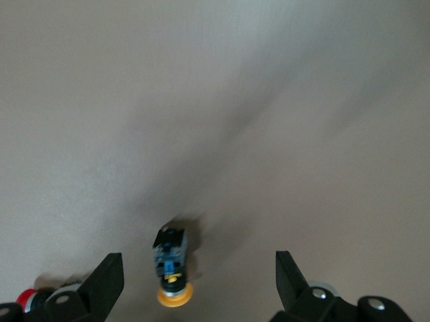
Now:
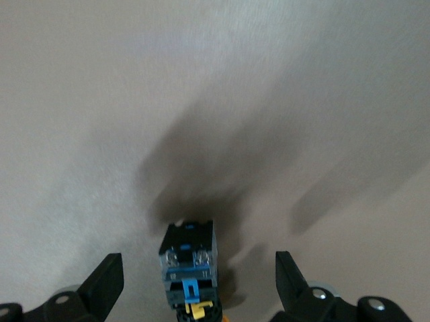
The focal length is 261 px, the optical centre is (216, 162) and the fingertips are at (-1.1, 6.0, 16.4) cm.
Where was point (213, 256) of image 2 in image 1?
[182, 249]
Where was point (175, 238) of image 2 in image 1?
[162, 238]
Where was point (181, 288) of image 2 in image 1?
[163, 266]
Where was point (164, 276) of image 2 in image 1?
[155, 259]
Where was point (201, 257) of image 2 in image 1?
[176, 250]
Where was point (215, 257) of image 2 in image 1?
[183, 250]
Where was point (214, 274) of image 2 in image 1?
[182, 259]
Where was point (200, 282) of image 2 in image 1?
[174, 263]
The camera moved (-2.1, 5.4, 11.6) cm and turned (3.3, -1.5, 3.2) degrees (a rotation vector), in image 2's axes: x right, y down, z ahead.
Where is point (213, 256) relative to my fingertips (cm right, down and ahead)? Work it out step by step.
In image 1: (182, 249)
Lens distortion: small, but the shift is too small to rely on once the turn is undone
Depth ~ 14.7 cm
Right of the camera = (x - centre x) * depth / focal length = (213 - 216) * 14.7 / 261 = -0.2 cm
Down from the camera = (y - centre y) * depth / focal length = (256 - 162) * 14.7 / 261 = 5.3 cm
From the fingertips = (right, down, depth) - fingertips = (-0.2, 5.3, 14.7) - (-1.1, 6.0, 16.4) = (0.9, -0.7, -1.7) cm
Would closing now pinch that exact spot? yes
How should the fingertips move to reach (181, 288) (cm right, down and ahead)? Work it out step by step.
In image 1: (163, 266)
Lens distortion: small
Without the rotation = (163, 266) rotated by (-3.3, 1.5, -3.2) degrees = (175, 286)
Parallax in x = 175 - 181 = -6 px, too small to triangulate
Depth ~ 14.6 cm
Right of the camera = (x - centre x) * depth / focal length = (181 - 216) * 14.6 / 261 = -2.0 cm
Down from the camera = (y - centre y) * depth / focal length = (288 - 162) * 14.6 / 261 = 7.0 cm
From the fingertips = (right, down, depth) - fingertips = (-2.0, 7.0, 14.6) - (-1.1, 6.0, 16.4) = (-0.9, 1.0, -1.8) cm
Would closing now pinch that exact spot? yes
